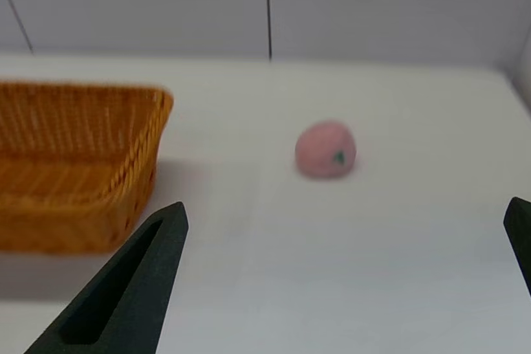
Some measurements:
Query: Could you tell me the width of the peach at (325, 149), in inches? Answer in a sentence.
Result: The peach at (325, 149) is approximately 2.4 inches in width.
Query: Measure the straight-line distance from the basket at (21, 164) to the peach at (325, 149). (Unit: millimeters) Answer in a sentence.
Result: The distance from the basket at (21, 164) to the peach at (325, 149) is 320 millimeters.
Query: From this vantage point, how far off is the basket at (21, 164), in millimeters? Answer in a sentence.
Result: The basket at (21, 164) appears at a camera distance of 436 millimeters.
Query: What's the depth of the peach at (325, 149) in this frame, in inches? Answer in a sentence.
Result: The z-distance from the camera to the peach at (325, 149) is 15.8 inches.
